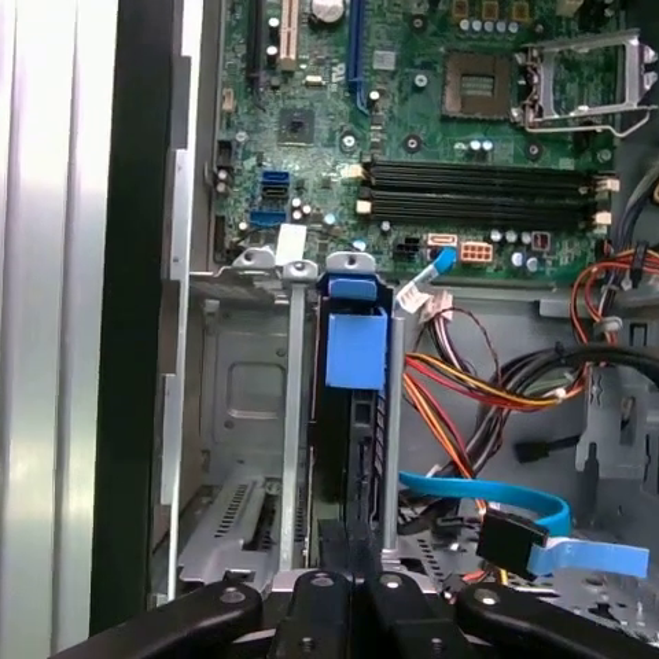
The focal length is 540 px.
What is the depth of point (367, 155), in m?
0.334
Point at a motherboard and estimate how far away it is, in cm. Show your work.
Position in the image: (409, 129)
Opposite edges: (217, 142), (615, 142)
Size in pixels = 615 − 217 = 398 px
Physical size ≈ 24.4 cm
Distance from the camera = focal length × physical size ÷ size in pixels = 540 × 24.4 ÷ 398 = 33.1 cm
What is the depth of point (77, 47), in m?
0.354
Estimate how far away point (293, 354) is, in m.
0.197
